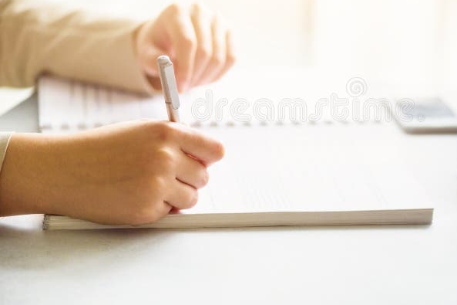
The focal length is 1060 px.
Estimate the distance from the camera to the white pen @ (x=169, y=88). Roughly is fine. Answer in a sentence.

The camera depth at the white pen @ (x=169, y=88) is 0.77 m.

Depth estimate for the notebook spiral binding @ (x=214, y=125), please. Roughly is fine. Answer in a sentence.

From the lens, the notebook spiral binding @ (x=214, y=125) is about 0.95 m away.

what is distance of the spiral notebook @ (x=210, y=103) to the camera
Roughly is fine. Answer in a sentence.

From the lens, the spiral notebook @ (x=210, y=103) is about 0.99 m away.

